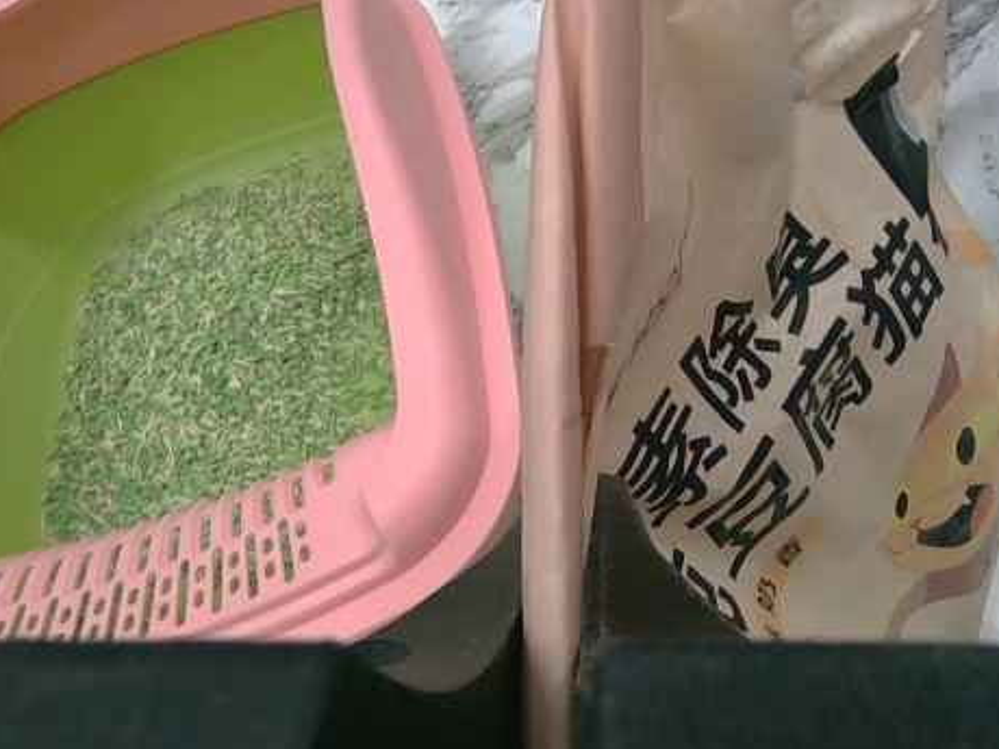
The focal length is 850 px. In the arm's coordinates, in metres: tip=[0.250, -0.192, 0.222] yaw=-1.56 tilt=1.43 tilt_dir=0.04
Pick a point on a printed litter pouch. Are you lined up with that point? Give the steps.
Printed litter pouch: at (815, 389)
Spot straight below the gripper: (714, 713)
Gap right in the image ≈ 0.043 m
Gap up in the image ≈ 0.030 m
Image right, in the arm's axes = (cos(yaw), sin(yaw)) = (cos(-1.56), sin(-1.56)) = (0.011, -1.000)
Image up, in the arm's axes = (-sin(yaw), cos(yaw)) = (1.000, 0.011)
Move = gap right × image right + gap up × image up = 0.043 × (0.011, -1.000) + 0.030 × (1.000, 0.011) = (0.030, -0.043) m
New position = tip + move = (0.250, -0.192) + (0.030, -0.043) = (0.280, -0.235) m
Length of the move = √(0.030² + (-0.043)²) = 0.052 m
Lined up (within 0.02 m)? 0.052 ≥ 0.02, so no
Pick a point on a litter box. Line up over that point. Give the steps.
Litter box: at (168, 64)
Spot straight below the gripper: (714, 713)
Gap right in the image ≈ -0.266 m
Gap up in the image ≈ 0.333 m
Image right, in the arm's axes = (cos(yaw), sin(yaw)) = (cos(-1.56), sin(-1.56)) = (0.011, -1.000)
Image up, in the arm's axes = (-sin(yaw), cos(yaw)) = (1.000, 0.011)
Move = gap right × image right + gap up × image up = -0.266 × (0.011, -1.000) + 0.333 × (1.000, 0.011) = (0.330, 0.270) m
New position = tip + move = (0.250, -0.192) + (0.330, 0.270) = (0.580, 0.078) m
Length of the move = √(0.330² + 0.270²) = 0.426 m
Lined up before moving (within 0.02 m)? 0.426 ≥ 0.02, so no
